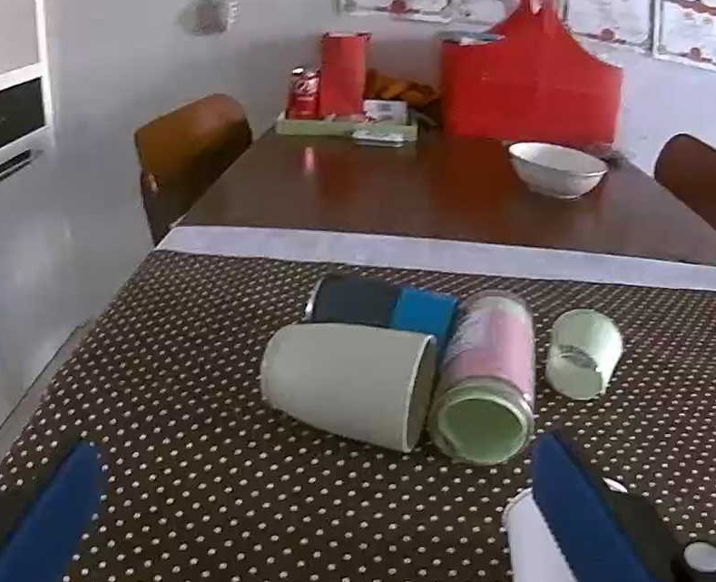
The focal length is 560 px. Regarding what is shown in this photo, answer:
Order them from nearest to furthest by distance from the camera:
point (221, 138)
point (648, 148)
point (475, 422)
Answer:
point (475, 422) < point (221, 138) < point (648, 148)

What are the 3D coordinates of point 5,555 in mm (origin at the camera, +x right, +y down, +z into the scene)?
(-53, 41, 66)

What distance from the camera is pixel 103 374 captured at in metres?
0.422

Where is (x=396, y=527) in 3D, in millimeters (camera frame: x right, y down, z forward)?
(25, 146, 325)

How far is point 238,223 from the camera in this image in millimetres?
716

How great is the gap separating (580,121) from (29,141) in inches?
56.85

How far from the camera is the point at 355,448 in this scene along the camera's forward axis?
0.379m

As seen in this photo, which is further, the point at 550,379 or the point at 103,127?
the point at 103,127

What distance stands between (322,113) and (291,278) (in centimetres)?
77.2

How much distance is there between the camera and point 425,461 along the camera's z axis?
0.373 metres

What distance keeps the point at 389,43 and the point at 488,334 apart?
3.720 ft

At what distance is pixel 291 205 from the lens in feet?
2.551

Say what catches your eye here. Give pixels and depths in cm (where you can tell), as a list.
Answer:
- pale green cup (349, 373): 35.6 cm
- can (305, 93): 120.7 cm
- brown dotted tablecloth (272, 550): 30.0 cm
- dark blue cup (381, 305): 43.7 cm
- white bowl (558, 169)
- small green cup (583, 355): 42.0 cm

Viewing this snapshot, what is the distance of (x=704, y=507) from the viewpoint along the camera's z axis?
1.083ft

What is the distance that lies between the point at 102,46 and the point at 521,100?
1.119m

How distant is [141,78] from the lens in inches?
54.48

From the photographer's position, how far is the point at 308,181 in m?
0.880

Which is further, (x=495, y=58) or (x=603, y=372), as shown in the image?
(x=495, y=58)
